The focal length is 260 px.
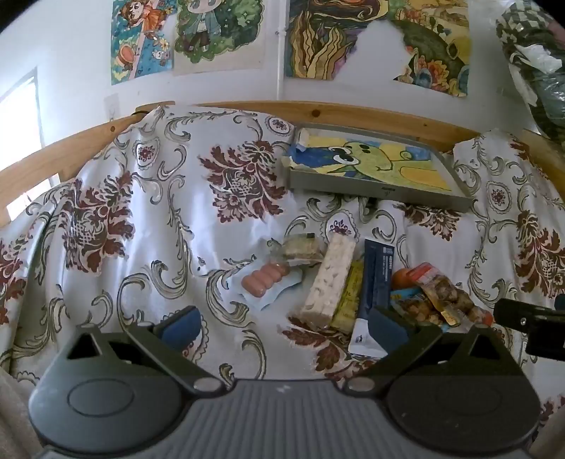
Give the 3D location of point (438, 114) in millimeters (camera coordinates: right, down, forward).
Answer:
(437, -371, 581)

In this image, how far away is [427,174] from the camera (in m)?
0.513

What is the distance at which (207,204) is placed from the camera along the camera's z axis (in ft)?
1.202

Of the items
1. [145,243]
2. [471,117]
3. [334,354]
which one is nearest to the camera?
[334,354]

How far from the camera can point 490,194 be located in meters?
0.411

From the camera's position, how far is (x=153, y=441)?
0.037 m

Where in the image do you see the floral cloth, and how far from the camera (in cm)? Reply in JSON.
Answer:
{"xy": [141, 212], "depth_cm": 33.1}

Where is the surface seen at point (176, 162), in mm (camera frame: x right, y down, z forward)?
(-171, -131, 373)

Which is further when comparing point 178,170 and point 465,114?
point 465,114

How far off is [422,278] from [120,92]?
931mm

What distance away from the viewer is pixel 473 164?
0.452 metres

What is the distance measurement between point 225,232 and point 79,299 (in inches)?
8.52

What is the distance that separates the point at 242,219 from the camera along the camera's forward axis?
38.1cm

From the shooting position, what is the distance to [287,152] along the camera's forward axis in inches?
17.57

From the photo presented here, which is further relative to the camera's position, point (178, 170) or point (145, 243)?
point (178, 170)

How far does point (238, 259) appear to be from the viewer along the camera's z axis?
0.349m

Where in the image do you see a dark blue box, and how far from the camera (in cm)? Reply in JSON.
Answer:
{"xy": [378, 279], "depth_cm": 30.7}

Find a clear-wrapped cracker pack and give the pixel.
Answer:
(300,247)

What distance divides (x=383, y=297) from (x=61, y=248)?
356 millimetres

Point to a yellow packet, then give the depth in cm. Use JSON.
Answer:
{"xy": [350, 300], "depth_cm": 30.3}

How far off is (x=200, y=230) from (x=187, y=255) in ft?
0.157
